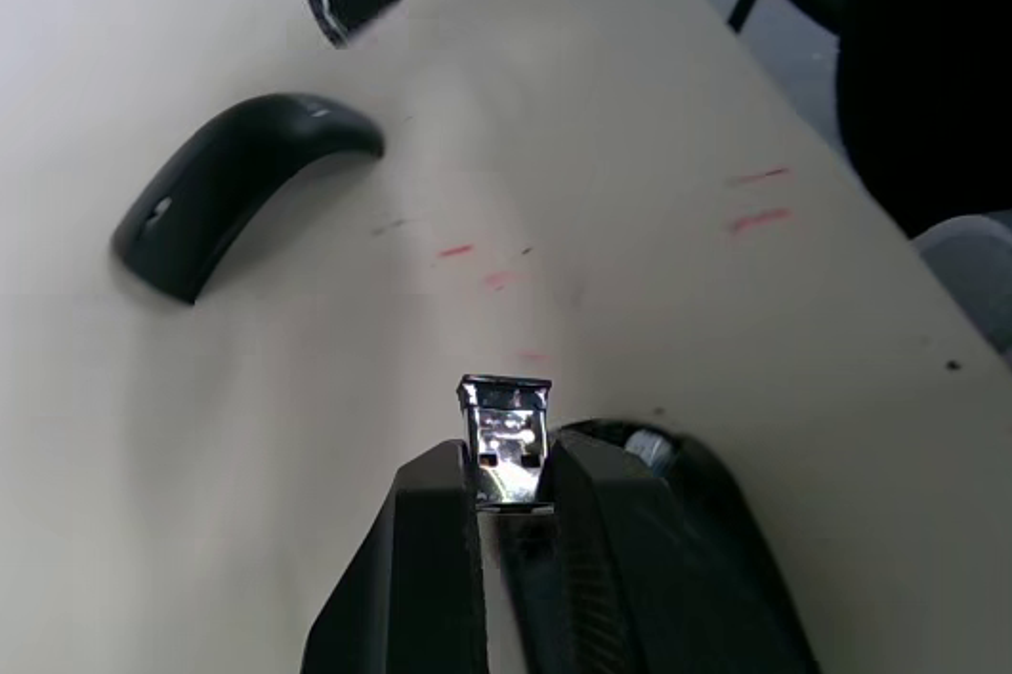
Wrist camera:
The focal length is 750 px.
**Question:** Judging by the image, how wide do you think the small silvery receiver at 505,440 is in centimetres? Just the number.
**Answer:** 1.1

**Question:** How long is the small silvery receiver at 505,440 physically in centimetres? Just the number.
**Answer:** 1.8

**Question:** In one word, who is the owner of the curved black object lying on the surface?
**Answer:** Unknown

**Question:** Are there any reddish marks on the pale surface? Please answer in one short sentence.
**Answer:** Yes, there are several reddish marks on it.

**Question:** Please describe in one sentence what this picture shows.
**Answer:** A dark gripper holds a small, shiny metal USB connector above a pale surface marked with red streaks, with a curved black object lying nearby.

